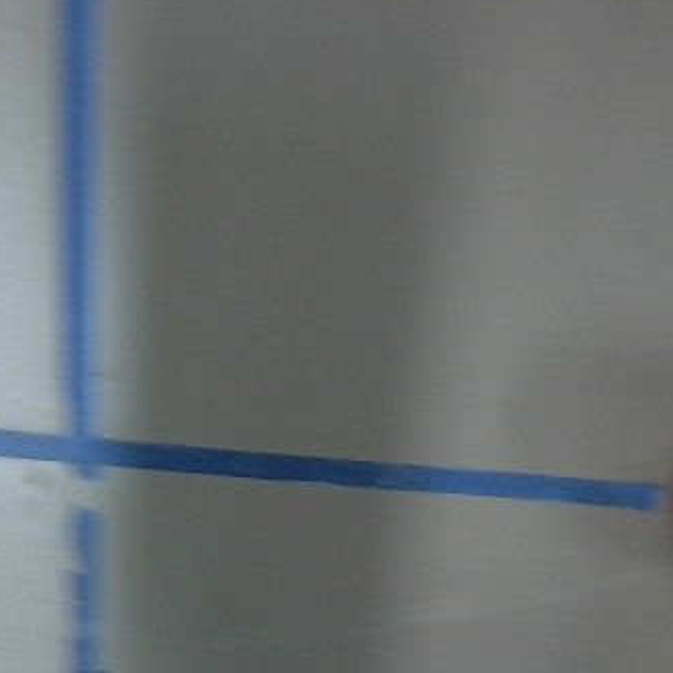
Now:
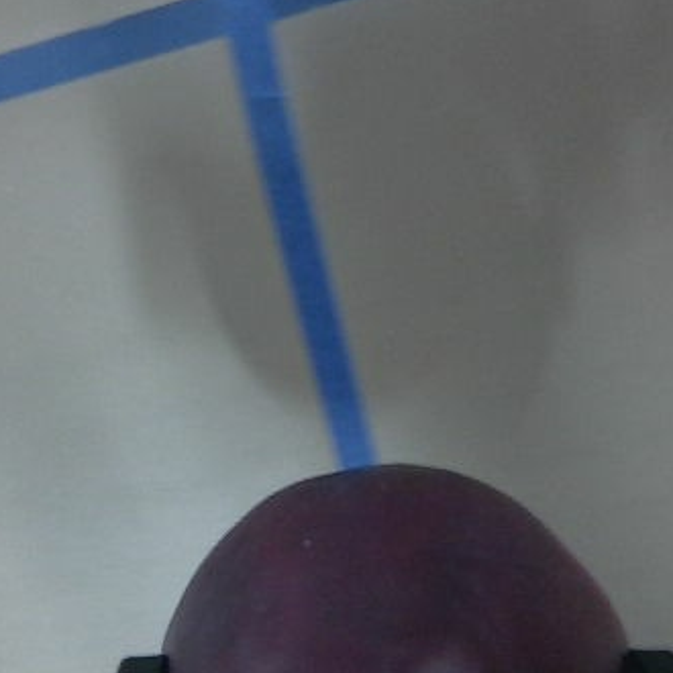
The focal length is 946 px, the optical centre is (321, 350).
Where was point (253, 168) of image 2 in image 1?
out of view
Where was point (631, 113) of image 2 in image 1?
out of view
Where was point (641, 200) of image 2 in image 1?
out of view
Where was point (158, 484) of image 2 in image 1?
out of view
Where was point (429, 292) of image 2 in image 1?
out of view
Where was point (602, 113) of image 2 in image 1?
out of view
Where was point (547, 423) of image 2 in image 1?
out of view
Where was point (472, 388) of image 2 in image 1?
out of view
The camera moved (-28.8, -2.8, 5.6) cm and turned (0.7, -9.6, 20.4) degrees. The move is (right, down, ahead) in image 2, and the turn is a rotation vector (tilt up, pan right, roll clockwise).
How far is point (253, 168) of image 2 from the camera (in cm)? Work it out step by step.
Match in image 1: out of view, so can't triangulate
Estimated depth ~ 22.2 cm
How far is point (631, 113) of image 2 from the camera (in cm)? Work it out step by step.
Match in image 1: out of view, so can't triangulate
Estimated depth ~ 22.0 cm
